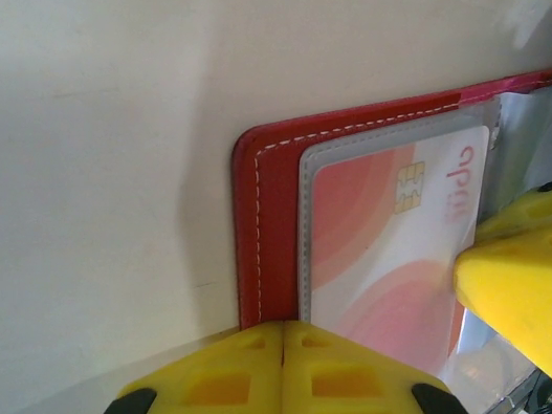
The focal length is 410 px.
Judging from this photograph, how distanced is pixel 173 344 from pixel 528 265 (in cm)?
8.3

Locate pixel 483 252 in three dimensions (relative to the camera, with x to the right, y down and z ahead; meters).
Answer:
(0.056, 0.012, 0.111)

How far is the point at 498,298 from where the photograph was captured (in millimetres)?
108

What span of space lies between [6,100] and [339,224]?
0.06 metres

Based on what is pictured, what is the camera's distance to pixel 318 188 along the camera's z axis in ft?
0.25

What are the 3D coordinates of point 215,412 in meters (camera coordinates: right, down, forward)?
(-0.009, 0.029, 0.060)

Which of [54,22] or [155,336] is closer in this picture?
[54,22]

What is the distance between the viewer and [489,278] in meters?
0.11

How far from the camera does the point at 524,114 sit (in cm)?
11.1

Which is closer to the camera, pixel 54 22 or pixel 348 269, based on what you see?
pixel 54 22

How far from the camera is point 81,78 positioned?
0.05 meters

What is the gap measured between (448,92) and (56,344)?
0.309ft

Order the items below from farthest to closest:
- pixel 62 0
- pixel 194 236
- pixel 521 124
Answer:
pixel 521 124 > pixel 194 236 > pixel 62 0

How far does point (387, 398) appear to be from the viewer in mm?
62

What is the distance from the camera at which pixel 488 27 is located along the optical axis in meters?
0.10

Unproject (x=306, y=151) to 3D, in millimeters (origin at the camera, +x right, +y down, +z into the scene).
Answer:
(5, -10, 73)

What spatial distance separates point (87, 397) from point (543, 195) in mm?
129

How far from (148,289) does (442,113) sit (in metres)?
0.07

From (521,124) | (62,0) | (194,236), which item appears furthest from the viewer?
(521,124)

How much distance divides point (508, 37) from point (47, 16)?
107mm

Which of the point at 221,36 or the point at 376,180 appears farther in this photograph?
the point at 376,180

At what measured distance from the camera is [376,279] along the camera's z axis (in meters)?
0.10

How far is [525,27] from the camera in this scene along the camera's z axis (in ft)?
0.35
